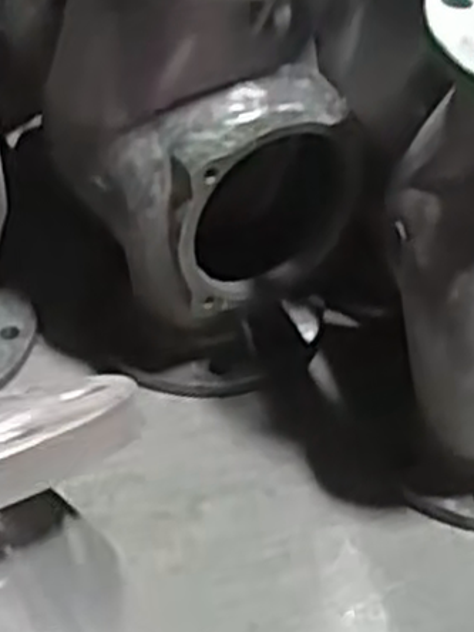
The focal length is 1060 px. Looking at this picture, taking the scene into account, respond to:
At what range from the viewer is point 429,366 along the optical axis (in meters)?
0.717

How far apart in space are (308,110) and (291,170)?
104 mm

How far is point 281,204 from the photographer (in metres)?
0.899

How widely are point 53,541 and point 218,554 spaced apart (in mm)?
407

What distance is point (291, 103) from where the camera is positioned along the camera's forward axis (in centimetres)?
75.4

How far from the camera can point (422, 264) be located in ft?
2.283

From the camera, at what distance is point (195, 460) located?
85.3 cm

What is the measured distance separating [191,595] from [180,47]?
0.379 m

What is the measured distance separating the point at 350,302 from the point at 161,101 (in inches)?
11.39

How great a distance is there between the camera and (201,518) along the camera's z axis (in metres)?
0.808

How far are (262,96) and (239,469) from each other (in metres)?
0.291

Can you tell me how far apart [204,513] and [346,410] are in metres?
0.154

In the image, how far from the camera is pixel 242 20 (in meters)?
0.706

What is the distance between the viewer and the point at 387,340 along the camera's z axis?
0.918m

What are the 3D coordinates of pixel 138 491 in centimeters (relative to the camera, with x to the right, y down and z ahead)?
(-7.7, 13.8, 82.9)

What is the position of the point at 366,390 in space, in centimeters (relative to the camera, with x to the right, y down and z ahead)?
(11.0, 6.3, 88.8)

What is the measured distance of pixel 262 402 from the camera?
0.894m

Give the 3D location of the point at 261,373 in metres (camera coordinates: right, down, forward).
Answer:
(0.021, 0.050, 0.906)
